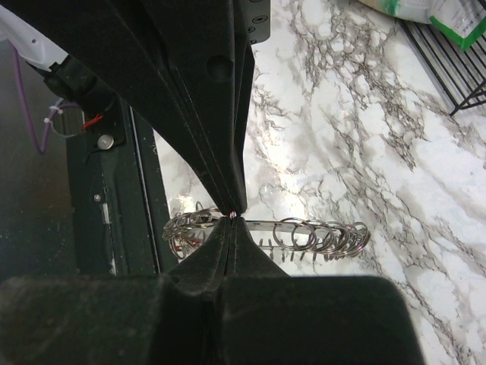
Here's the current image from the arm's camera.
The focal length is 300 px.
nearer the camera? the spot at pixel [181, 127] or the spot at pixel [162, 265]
The spot at pixel [181, 127]

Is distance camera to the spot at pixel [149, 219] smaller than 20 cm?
No

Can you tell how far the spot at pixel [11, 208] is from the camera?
51.7 cm

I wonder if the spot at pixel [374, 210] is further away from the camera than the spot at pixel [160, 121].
Yes

